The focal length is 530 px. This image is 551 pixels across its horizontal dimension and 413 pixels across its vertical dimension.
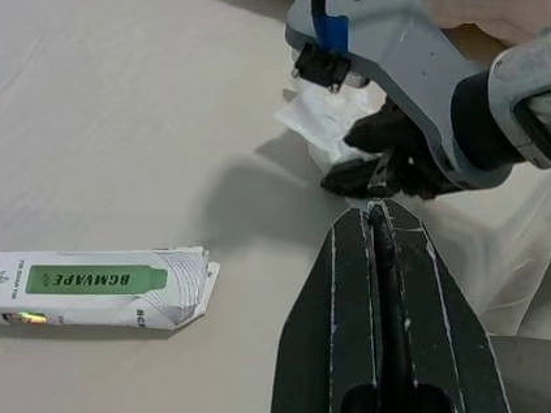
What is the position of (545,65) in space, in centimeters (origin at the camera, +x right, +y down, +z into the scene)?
(11.5, -5.9, 21.1)

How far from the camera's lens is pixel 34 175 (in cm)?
36.8

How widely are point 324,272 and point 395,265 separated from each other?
1.1 centimetres

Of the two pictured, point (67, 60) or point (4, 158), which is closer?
point (4, 158)

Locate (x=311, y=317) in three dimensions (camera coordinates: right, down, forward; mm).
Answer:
(5, 16, 77)

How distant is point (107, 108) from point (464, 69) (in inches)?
10.21

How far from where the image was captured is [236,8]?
1.458 feet

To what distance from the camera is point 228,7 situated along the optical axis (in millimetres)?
446

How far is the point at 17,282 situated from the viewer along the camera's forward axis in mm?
294

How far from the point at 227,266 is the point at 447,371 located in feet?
0.87

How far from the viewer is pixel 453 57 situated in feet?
0.81

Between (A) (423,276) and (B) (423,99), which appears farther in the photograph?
(B) (423,99)

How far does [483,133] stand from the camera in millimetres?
239

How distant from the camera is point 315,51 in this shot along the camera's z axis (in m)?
0.23

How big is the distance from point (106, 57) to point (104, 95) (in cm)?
4.1

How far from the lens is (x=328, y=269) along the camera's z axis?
84mm

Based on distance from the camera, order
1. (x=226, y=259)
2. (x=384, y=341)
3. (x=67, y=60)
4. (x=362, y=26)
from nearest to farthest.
(x=384, y=341) → (x=362, y=26) → (x=226, y=259) → (x=67, y=60)
